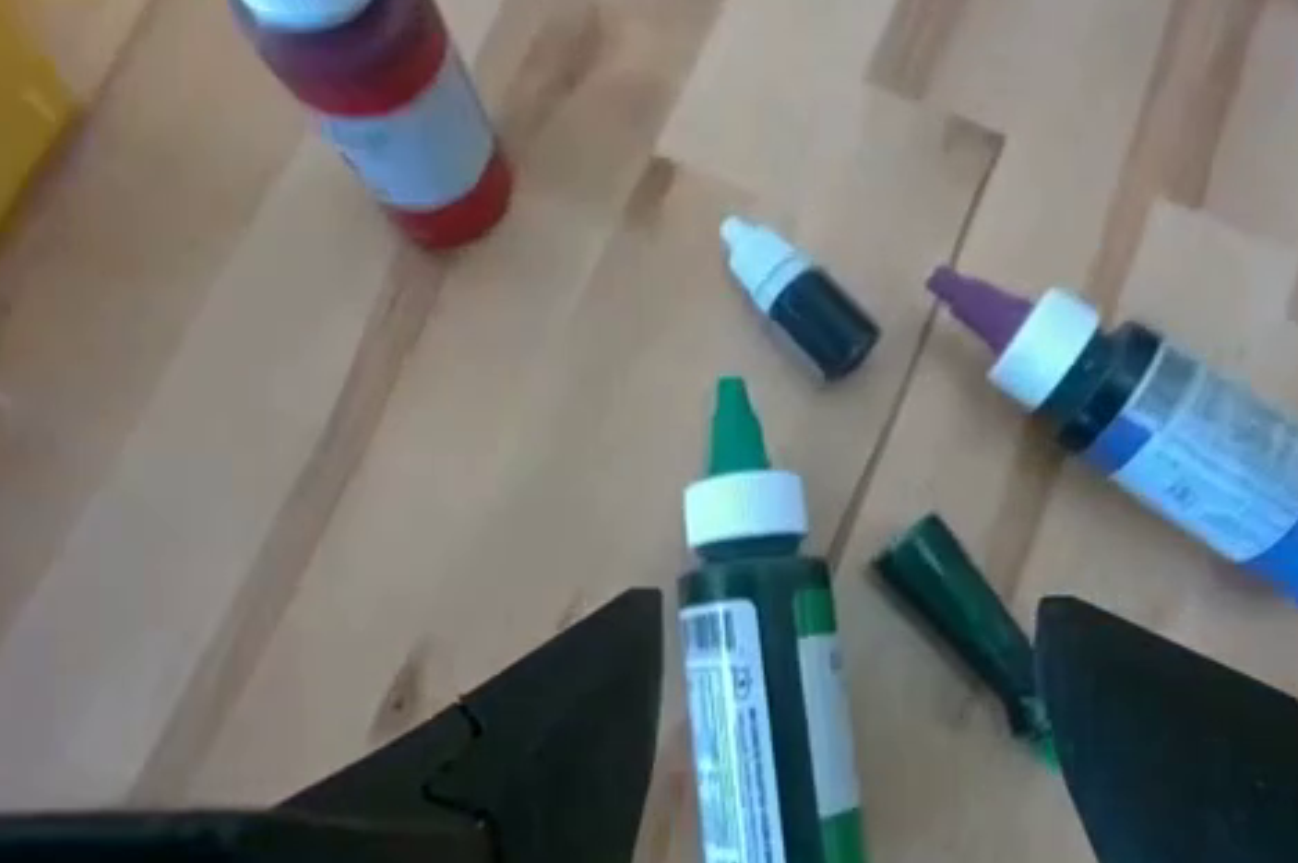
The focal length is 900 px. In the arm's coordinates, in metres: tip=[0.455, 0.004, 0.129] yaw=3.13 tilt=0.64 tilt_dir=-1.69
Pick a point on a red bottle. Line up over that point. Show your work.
Red bottle: at (391, 92)
Spot straight below the gripper: (793, 674)
Gap right in the picture ≈ -0.081 m
Gap up in the picture ≈ 0.107 m
Picture right, in the arm's axes = (cos(yaw), sin(yaw)) = (cos(3.13), sin(3.13)) = (-1.000, 0.012)
Picture up, in the arm's axes = (-sin(yaw), cos(yaw)) = (-0.012, -1.000)
Move = gap right × picture right + gap up × picture up = -0.081 × (-1.000, 0.012) + 0.107 × (-0.012, -1.000) = (0.080, -0.108) m
New position = tip + move = (0.455, 0.004) + (0.080, -0.108) = (0.535, -0.104) m
Distance to move = √(0.080² + (-0.108)²) = 0.134 m
Already lined up (within 0.02 m)? 0.134 ≥ 0.02, so no
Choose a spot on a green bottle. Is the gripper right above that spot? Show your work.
Green bottle: at (765, 715)
Spot straight below the gripper: (793, 674)
Gap right in the picture ≈ -0.006 m
Gap up in the picture ≈ -0.008 m
Picture right, in the arm's axes = (cos(yaw), sin(yaw)) = (cos(3.13), sin(3.13)) = (-1.000, 0.012)
Picture up, in the arm's axes = (-sin(yaw), cos(yaw)) = (-0.012, -1.000)
Move = gap right × picture right + gap up × picture up = -0.006 × (-1.000, 0.012) + (-0.008) × (-0.012, -1.000) = (0.006, 0.008) m
New position = tip + move = (0.455, 0.004) + (0.006, 0.008) = (0.461, 0.012) m
Distance to move = √(0.006² + 0.008²) = 0.010 m
Lined up (within 0.02 m)? 0.010 < 0.02, so yes
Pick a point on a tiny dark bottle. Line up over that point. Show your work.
Tiny dark bottle: at (806, 300)
Spot straight below the gripper: (793, 674)
Gap right in the picture ≈ 0.005 m
Gap up in the picture ≈ 0.089 m
Picture right, in the arm's axes = (cos(yaw), sin(yaw)) = (cos(3.13), sin(3.13)) = (-1.000, 0.012)
Picture up, in the arm's axes = (-sin(yaw), cos(yaw)) = (-0.012, -1.000)
Move = gap right × picture right + gap up × picture up = 0.005 × (-1.000, 0.012) + 0.089 × (-0.012, -1.000) = (-0.006, -0.089) m
New position = tip + move = (0.455, 0.004) + (-0.006, -0.089) = (0.449, -0.085) m
Distance to move = √((-0.006)² + (-0.089)²) = 0.089 m
Already lined up (within 0.02 m)? 0.089 ≥ 0.02, so no
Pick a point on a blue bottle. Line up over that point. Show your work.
Blue bottle: at (1208, 449)
Spot straight below the gripper: (793, 674)
Gap right in the picture ≈ 0.091 m
Gap up in the picture ≈ 0.048 m
Picture right, in the arm's axes = (cos(yaw), sin(yaw)) = (cos(3.13), sin(3.13)) = (-1.000, 0.012)
Picture up, in the arm's axes = (-sin(yaw), cos(yaw)) = (-0.012, -1.000)
Move = gap right × picture right + gap up × picture up = 0.091 × (-1.000, 0.012) + 0.048 × (-0.012, -1.000) = (-0.092, -0.047) m
New position = tip + move = (0.455, 0.004) + (-0.092, -0.047) = (0.363, -0.043) m
Distance to move = √((-0.092)² + (-0.047)²) = 0.103 m
Already lined up (within 0.02 m)? 0.103 ≥ 0.02, so no
